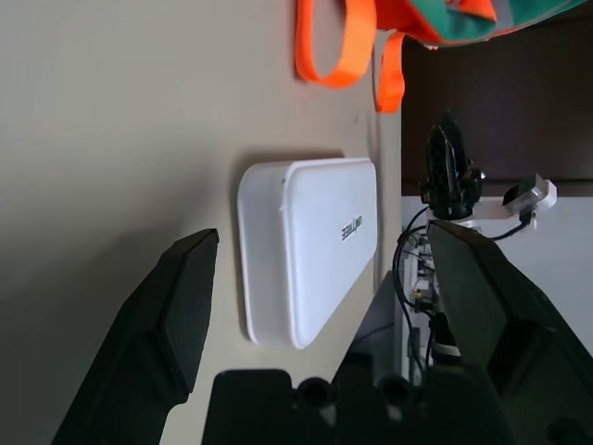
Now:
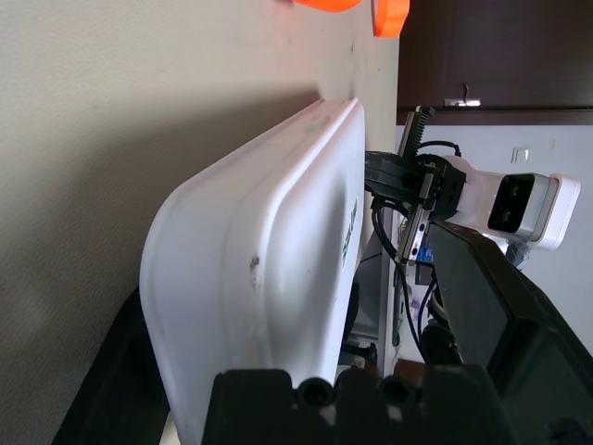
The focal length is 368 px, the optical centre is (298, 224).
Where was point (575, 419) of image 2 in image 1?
on the gripper
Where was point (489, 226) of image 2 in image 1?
hidden
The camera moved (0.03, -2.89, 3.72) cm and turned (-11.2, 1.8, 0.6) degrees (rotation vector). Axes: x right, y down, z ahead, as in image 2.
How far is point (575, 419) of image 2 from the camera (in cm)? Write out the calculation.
In image 1: it moves with the camera, so can't triangulate
Estimated depth ≈ 6.3 cm
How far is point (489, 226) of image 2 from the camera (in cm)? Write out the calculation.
In image 1: hidden, so can't triangulate
Estimated depth ≈ 27.7 cm
